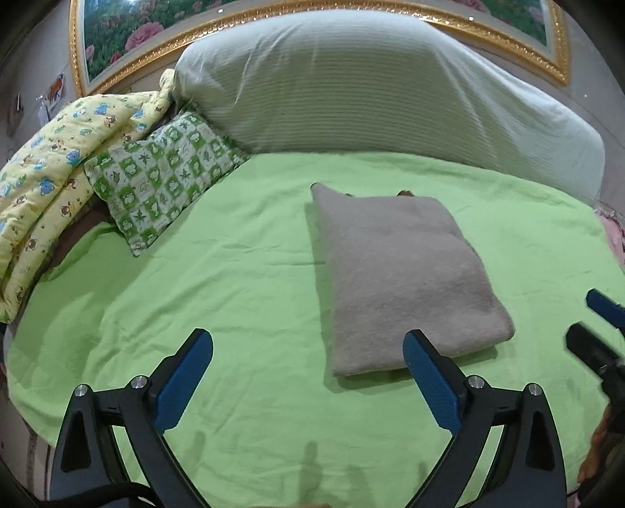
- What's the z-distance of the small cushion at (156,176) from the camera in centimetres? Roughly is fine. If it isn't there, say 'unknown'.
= 40
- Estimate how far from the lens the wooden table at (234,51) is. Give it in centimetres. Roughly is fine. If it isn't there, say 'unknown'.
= unknown
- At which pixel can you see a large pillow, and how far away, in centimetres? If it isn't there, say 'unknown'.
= (371,90), 39 centimetres
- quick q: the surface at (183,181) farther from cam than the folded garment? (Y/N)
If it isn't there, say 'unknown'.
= Y
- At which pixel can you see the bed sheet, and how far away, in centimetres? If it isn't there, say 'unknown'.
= (234,281), 33 centimetres
